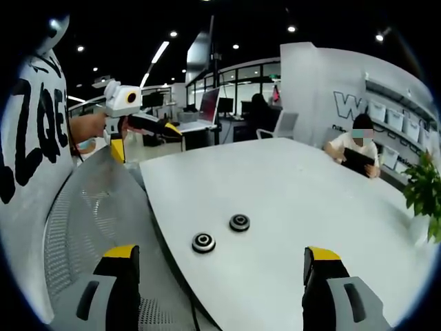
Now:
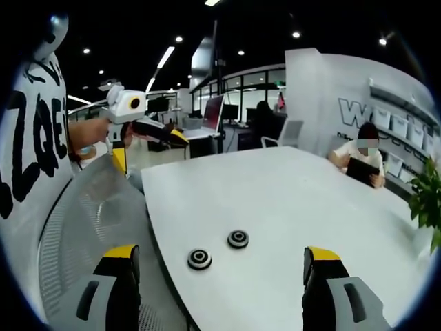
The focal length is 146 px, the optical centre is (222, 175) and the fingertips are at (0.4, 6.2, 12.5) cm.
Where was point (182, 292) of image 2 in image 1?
[187, 276]
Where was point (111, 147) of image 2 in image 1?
[109, 138]
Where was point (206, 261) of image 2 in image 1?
[210, 245]
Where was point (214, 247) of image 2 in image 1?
[217, 230]
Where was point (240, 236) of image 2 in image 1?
[241, 220]
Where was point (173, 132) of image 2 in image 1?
[167, 125]
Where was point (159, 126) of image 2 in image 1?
[154, 120]
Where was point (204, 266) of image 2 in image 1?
[209, 249]
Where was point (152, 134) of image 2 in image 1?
[147, 128]
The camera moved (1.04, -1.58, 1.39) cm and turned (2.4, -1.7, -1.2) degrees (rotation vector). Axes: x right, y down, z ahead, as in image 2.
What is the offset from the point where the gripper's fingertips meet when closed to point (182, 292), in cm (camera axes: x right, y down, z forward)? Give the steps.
In image 1: (187, 276)
Lens distortion: too large to triangulate
Depth ≈ 17.3 cm
Right of the camera ≈ -6.4 cm
Down from the camera ≈ 18.8 cm
From the fingertips = (right, down, depth) − fingertips = (-6.4, 18.8, 17.3) − (0.4, 6.2, 12.5) = (-6.8, 12.6, 4.8) cm
Would closing now pinch that exact spot? no
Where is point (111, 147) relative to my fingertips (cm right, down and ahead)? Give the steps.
In image 1: (109, 138)
Lens distortion: too large to triangulate
Depth ≈ 20.5 cm
Right of the camera ≈ -20.1 cm
Down from the camera ≈ -5.1 cm
From the fingertips = (right, down, depth) − fingertips = (-20.1, -5.1, 20.5) − (0.4, 6.2, 12.5) = (-20.5, -11.3, 8.0) cm
Would closing now pinch that exact spot? no
